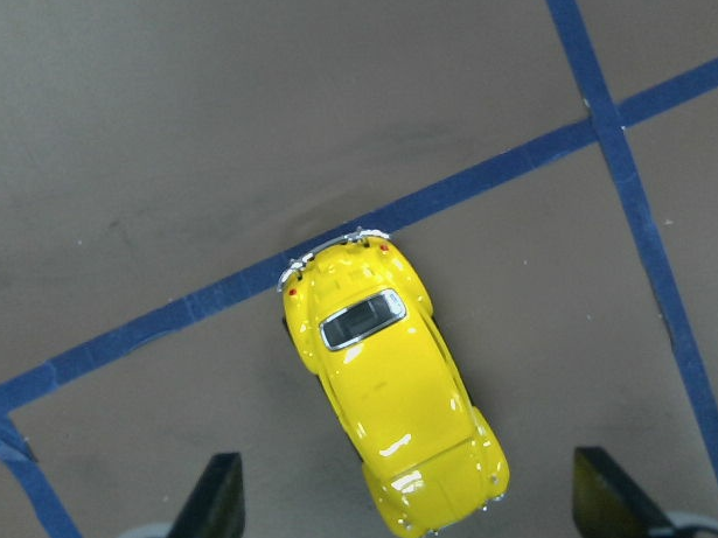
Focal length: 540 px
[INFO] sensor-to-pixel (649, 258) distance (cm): 19.9
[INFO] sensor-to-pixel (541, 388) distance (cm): 20.3
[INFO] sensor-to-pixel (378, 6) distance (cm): 17.9
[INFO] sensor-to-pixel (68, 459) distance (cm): 19.3
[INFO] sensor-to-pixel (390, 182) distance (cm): 18.8
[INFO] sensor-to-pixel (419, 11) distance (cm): 18.0
